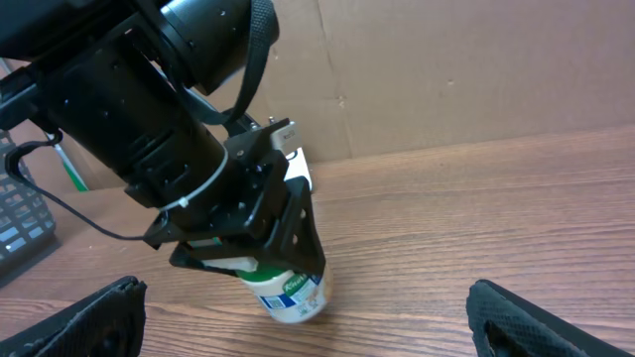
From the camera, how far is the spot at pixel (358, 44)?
about 0.550 m
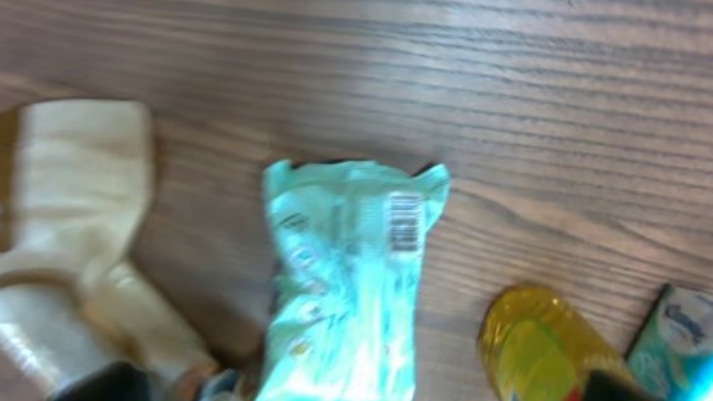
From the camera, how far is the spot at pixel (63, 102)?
about 0.192 m
